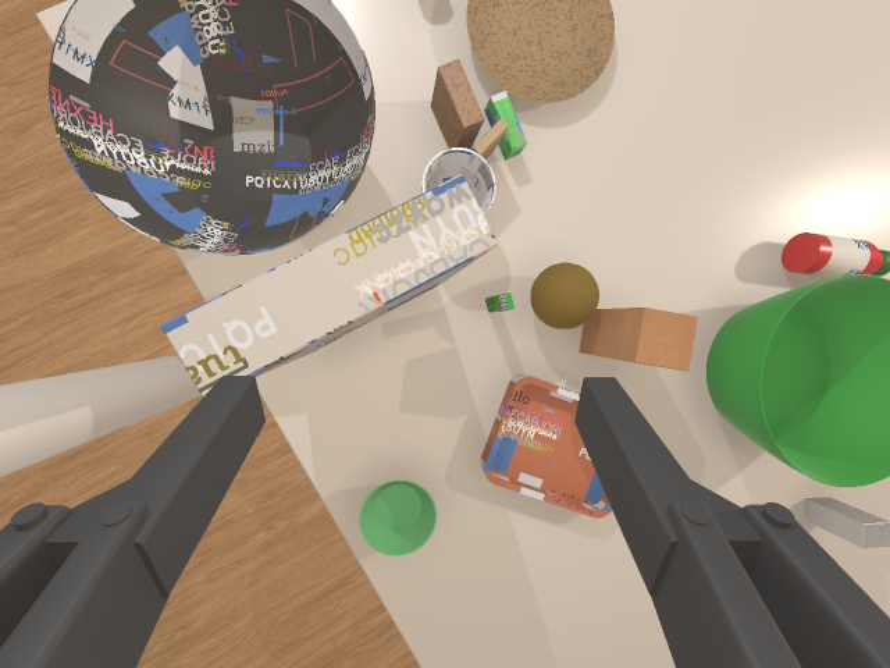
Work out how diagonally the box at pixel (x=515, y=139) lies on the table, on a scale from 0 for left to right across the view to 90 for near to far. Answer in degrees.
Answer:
66
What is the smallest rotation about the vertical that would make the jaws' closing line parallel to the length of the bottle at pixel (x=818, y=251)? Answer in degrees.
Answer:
5
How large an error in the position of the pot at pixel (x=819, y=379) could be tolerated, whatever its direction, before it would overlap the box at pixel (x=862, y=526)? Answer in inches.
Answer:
2.7
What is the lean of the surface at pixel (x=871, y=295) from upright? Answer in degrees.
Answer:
12
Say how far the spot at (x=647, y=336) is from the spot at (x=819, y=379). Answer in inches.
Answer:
12.2
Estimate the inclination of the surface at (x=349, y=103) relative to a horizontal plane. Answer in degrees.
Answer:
56
